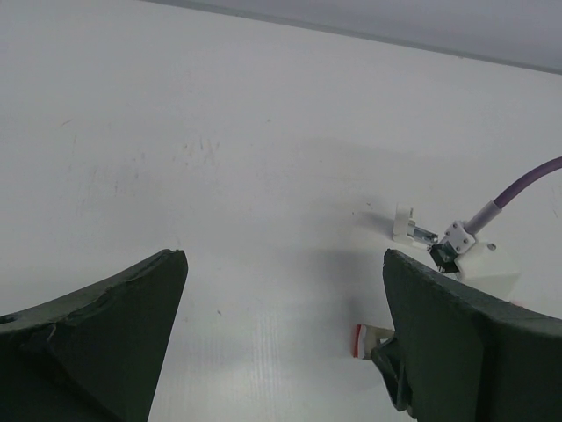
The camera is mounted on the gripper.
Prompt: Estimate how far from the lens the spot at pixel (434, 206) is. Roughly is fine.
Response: About 49 cm.

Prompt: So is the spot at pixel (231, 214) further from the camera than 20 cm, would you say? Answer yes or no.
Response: Yes.

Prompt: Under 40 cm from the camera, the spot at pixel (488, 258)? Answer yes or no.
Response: Yes.

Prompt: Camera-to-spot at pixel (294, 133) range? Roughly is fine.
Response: 47 cm, roughly.

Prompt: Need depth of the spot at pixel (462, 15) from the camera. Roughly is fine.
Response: The depth is 54 cm.

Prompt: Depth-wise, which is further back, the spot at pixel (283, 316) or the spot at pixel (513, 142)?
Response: I'd go with the spot at pixel (513, 142).

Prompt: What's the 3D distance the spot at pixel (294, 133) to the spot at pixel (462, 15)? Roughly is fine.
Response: They're about 34 cm apart.

